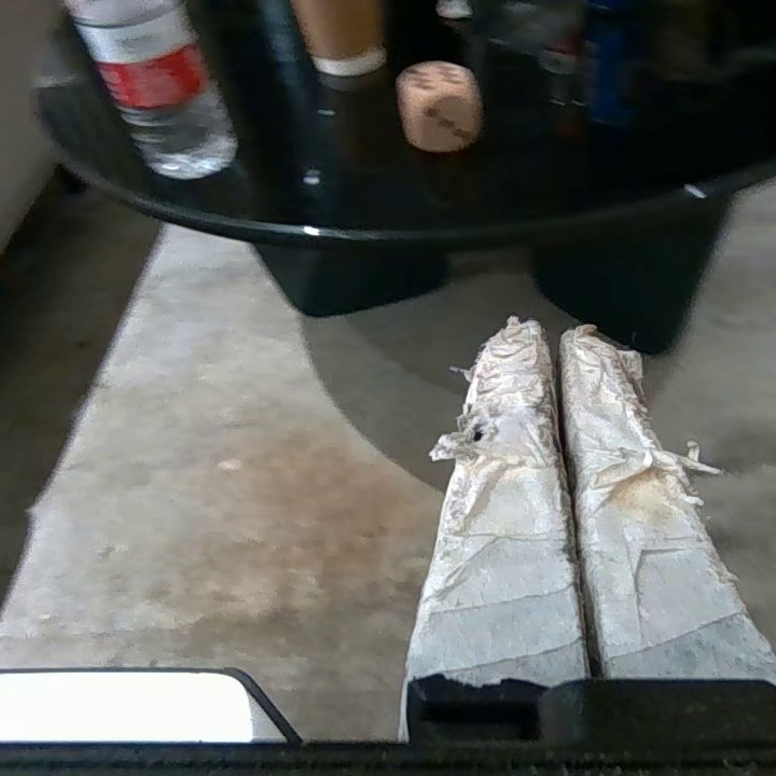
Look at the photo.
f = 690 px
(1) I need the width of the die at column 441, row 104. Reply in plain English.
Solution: The physical width of the die at column 441, row 104 comes out to 2.5 inches.
